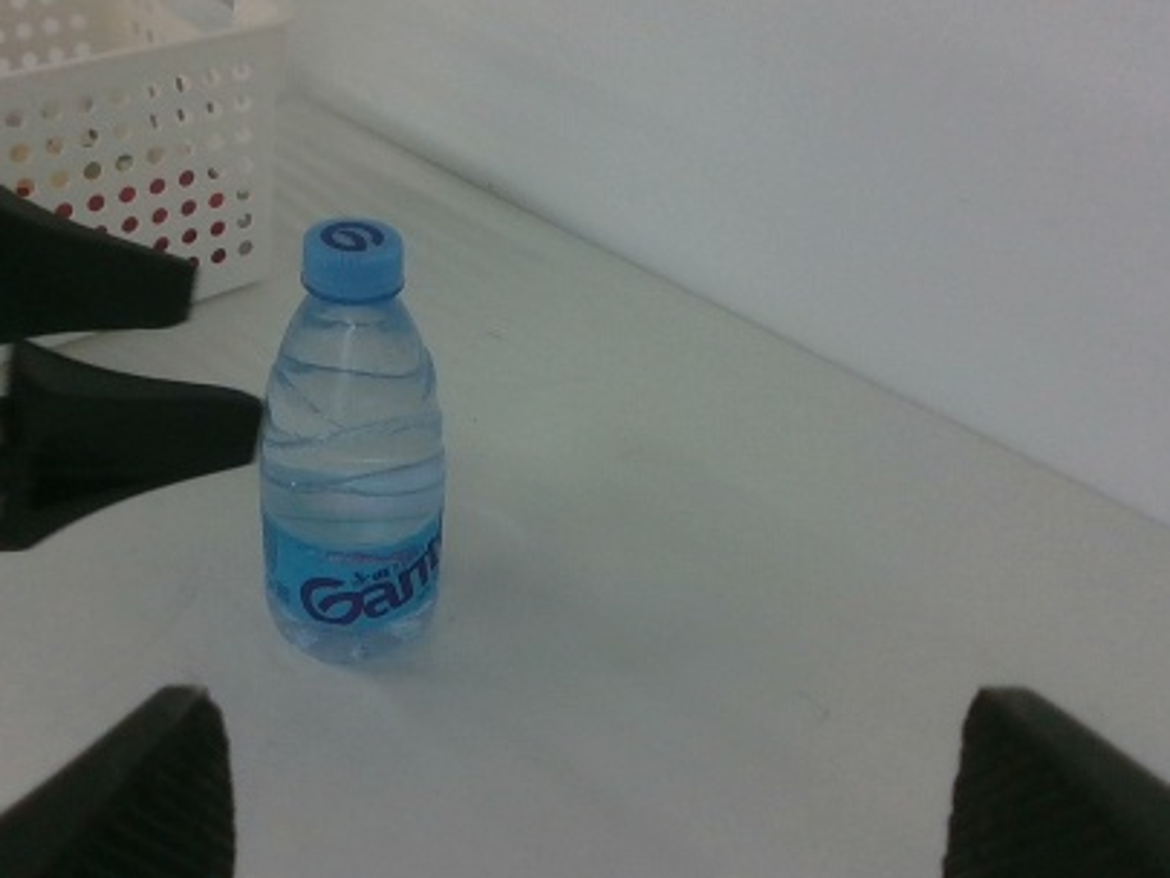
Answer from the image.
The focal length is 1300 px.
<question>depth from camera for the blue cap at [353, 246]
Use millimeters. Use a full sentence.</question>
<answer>The blue cap at [353, 246] has a depth from the camera of 402 mm.</answer>
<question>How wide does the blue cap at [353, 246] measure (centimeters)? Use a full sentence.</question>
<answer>The breadth of the blue cap at [353, 246] is about 2.9 cm.</answer>
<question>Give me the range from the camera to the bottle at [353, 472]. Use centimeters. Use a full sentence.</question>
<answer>The estimated depth of the bottle at [353, 472] from the camera is 42.9 cm.</answer>
